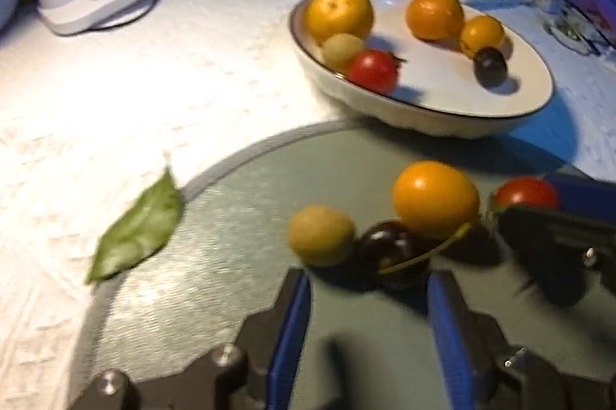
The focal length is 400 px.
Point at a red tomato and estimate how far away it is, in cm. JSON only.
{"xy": [525, 194], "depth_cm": 14.9}
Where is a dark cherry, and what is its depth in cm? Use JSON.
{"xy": [387, 249], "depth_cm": 14.1}
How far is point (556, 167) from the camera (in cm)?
22.6
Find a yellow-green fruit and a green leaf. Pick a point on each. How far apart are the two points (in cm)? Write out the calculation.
Yellow-green fruit: pixel (321, 233), depth ≈ 14.1 cm
Green leaf: pixel (140, 229), depth ≈ 14.6 cm
Offset in the image plane ≈ 7.8 cm
Depth offset = 14.6 - 14.1 = 0.5 cm
Straight-line distance = √(offset in the image plane² + depth offset²) = √(7.8² + 0.5²) = 7.8 cm
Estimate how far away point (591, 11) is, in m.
0.393
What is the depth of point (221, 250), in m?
0.150
